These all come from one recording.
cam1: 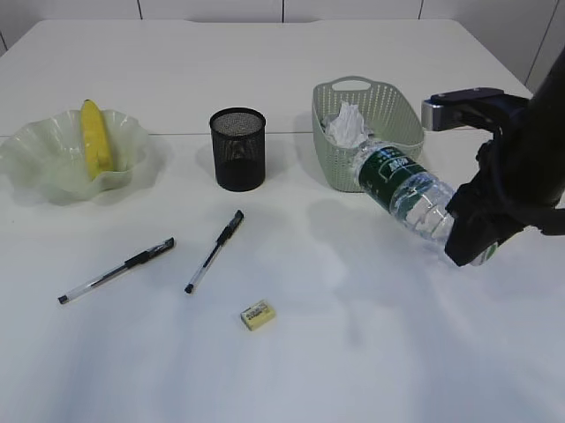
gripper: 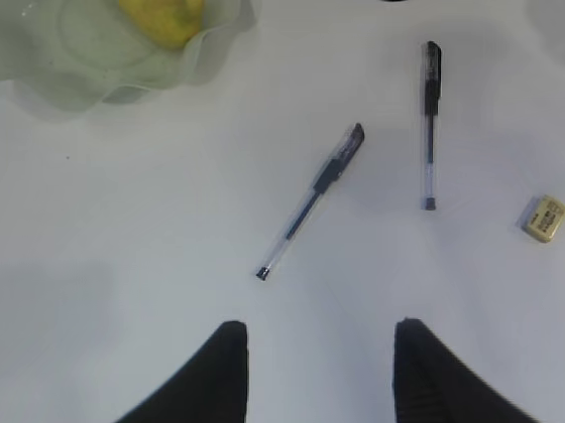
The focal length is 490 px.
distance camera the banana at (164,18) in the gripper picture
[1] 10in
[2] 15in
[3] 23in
[2] 15in
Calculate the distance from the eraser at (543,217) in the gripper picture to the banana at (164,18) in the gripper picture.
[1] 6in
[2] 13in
[2] 13in
